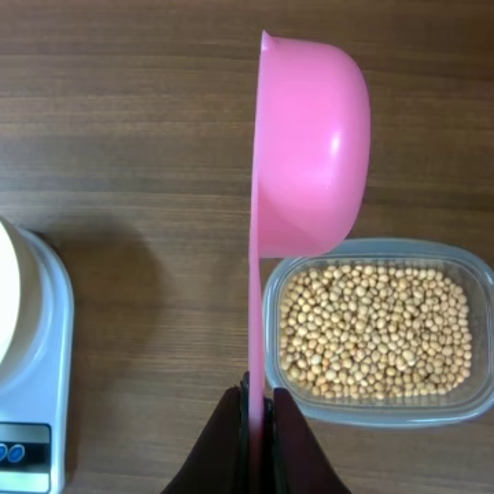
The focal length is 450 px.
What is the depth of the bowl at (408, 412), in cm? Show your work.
Real span ≈ 12.3 cm
Edges: (386, 239), (386, 427)
Apparent span = 427 - 239 = 188 px
Depth = focal length · real span / apparent span = 450 · 12.3 / 188 = 29.4 cm
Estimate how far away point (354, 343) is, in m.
0.309
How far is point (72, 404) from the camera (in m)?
0.367
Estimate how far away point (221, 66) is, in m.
0.411
